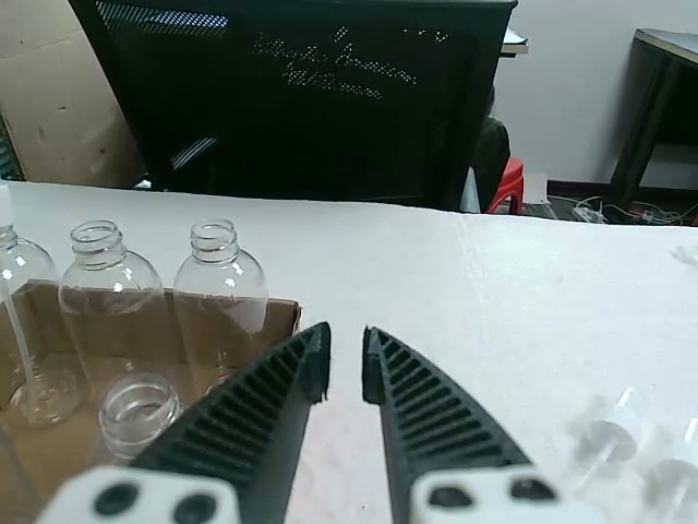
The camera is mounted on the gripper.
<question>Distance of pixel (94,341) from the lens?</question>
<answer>21.6 cm</answer>
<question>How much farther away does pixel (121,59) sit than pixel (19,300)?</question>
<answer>37.3 cm</answer>
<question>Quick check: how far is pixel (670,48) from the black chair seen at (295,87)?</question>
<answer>192.9 cm</answer>
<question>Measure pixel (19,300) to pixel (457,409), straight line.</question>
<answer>20.7 cm</answer>
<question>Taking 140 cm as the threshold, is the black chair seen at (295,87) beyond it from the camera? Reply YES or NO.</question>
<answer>NO</answer>
